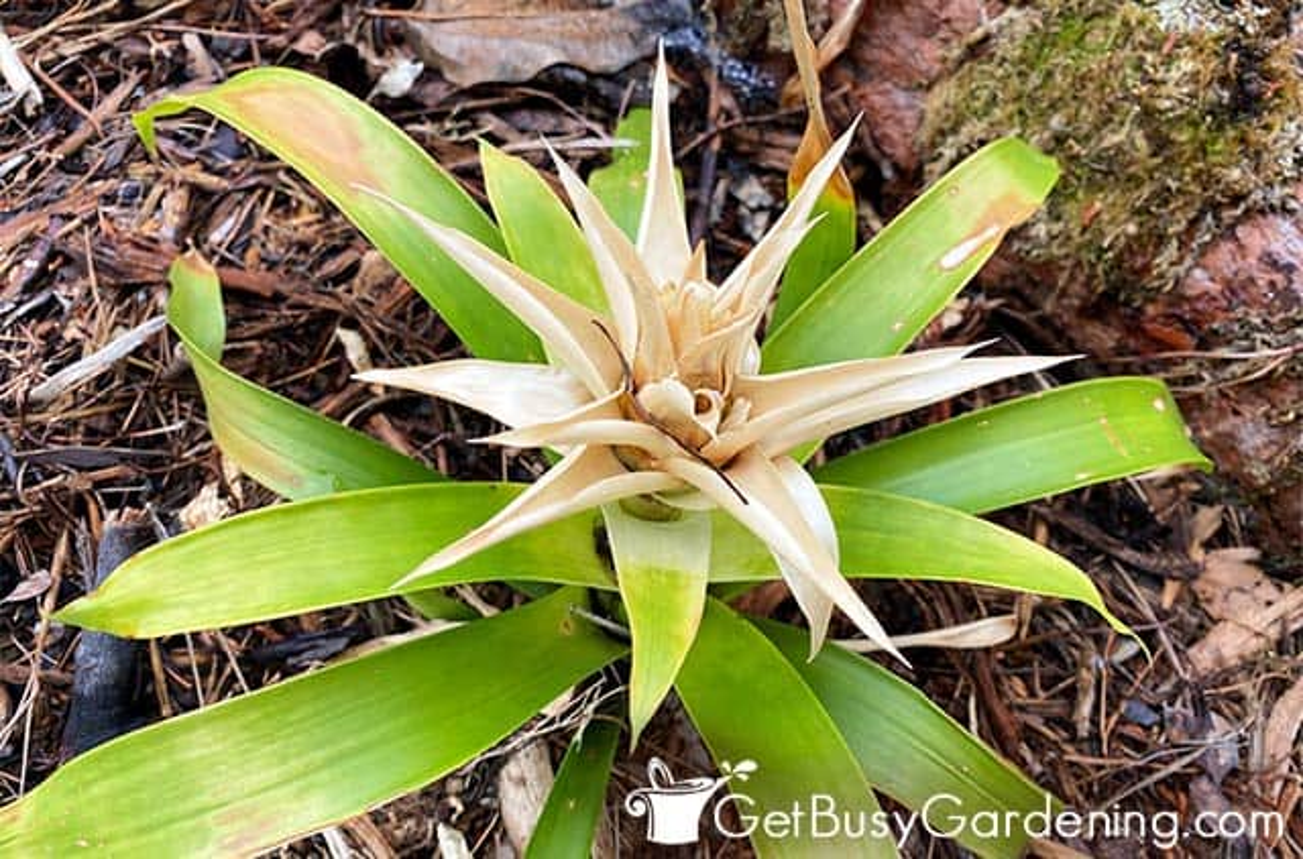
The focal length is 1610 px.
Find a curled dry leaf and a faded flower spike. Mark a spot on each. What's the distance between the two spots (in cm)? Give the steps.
Curled dry leaf: at (949, 636), depth ~ 58.5 cm
Faded flower spike: at (678, 381), depth ~ 44.8 cm
Gap across the image ~ 13.4 cm
Depth gap = 58.5 - 44.8 = 13.7 cm
Total distance = sqrt(gap across the image**2 + depth gap**2) = sqrt(13.4**2 + 13.7**2) = 19.2 cm
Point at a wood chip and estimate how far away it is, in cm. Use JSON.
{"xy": [96, 361], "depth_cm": 62.7}
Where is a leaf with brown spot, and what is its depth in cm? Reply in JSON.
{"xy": [371, 163], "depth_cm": 54.6}
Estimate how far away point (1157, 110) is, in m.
0.614
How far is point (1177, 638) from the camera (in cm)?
63.8
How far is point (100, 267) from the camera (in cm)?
65.7
